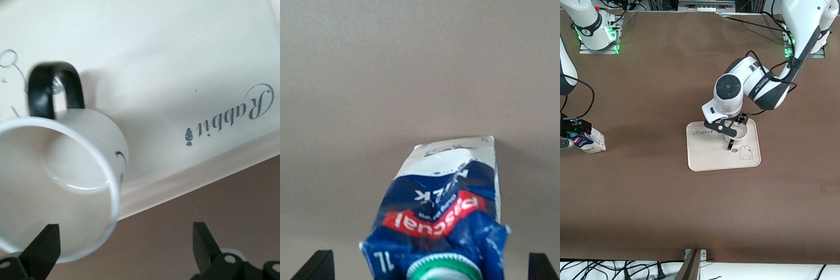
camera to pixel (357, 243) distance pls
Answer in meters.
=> 0.343 meters
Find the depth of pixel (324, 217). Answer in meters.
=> 0.343 meters
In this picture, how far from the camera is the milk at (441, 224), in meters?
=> 0.144 meters
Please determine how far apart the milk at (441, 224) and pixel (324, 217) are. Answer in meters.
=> 0.228 meters
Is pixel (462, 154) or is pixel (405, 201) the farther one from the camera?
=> pixel (462, 154)
